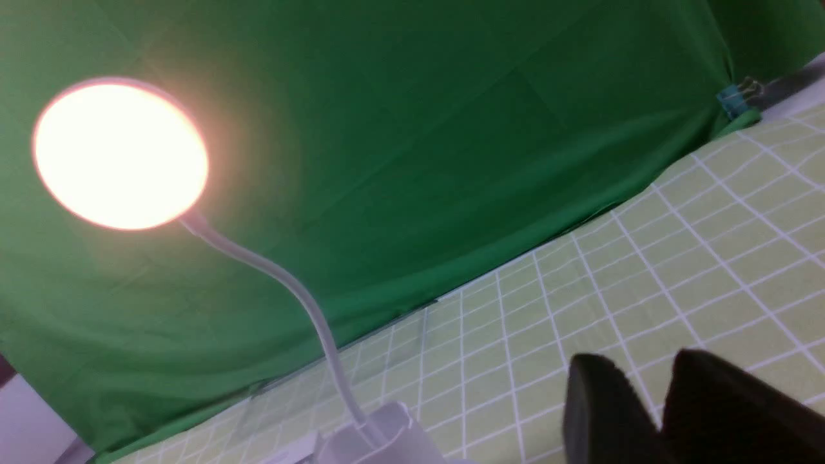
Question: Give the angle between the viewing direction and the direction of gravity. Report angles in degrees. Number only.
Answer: 73

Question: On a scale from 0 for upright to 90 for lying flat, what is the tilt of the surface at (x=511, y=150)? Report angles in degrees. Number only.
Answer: 3

